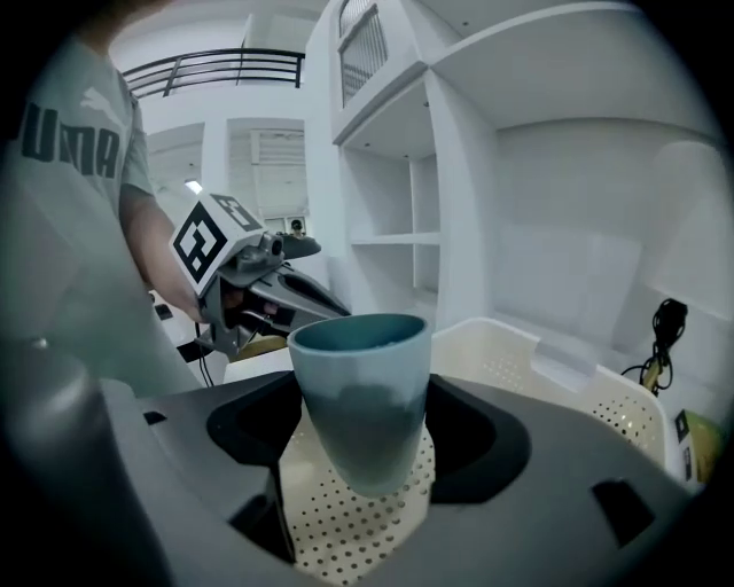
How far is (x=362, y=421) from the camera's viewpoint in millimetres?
77

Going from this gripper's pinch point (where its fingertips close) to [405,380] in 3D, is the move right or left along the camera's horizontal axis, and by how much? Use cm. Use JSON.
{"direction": "right", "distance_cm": 2.5}

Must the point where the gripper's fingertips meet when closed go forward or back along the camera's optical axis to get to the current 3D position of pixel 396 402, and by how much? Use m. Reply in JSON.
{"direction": "back", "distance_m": 0.029}

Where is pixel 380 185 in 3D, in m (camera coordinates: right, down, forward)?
(0.034, -0.285, 0.425)

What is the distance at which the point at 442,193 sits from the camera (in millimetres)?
188

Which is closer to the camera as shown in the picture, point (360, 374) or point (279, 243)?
point (360, 374)

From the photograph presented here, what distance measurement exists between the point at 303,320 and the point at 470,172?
0.928 feet

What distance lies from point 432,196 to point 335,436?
0.545 meters

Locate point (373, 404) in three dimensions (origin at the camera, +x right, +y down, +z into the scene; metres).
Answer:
(0.003, 0.054, 0.074)

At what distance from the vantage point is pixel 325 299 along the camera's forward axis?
0.629ft

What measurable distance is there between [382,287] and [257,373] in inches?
15.43

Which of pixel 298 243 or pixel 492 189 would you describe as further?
pixel 298 243

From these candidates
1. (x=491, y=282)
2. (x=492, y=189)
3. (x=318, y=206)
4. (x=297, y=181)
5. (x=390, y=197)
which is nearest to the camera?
(x=492, y=189)

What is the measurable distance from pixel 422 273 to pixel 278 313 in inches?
19.58

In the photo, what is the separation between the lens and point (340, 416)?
0.078 m

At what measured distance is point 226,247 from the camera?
4.27 inches

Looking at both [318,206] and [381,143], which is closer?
[381,143]

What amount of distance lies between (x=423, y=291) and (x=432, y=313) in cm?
8.3

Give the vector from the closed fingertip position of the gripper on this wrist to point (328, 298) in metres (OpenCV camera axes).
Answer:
(-0.037, -0.044, 0.086)

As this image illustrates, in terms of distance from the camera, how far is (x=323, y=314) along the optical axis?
0.157 m

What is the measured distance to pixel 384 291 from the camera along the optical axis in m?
0.513

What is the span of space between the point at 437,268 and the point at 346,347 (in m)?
0.462

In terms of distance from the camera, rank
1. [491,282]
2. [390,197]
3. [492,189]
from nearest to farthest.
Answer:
[492,189] < [491,282] < [390,197]

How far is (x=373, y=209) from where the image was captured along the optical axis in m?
0.432

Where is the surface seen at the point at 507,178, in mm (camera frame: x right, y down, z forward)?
(306, -247, 278)

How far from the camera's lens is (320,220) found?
134.5cm

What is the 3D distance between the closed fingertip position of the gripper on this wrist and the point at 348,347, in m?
0.019
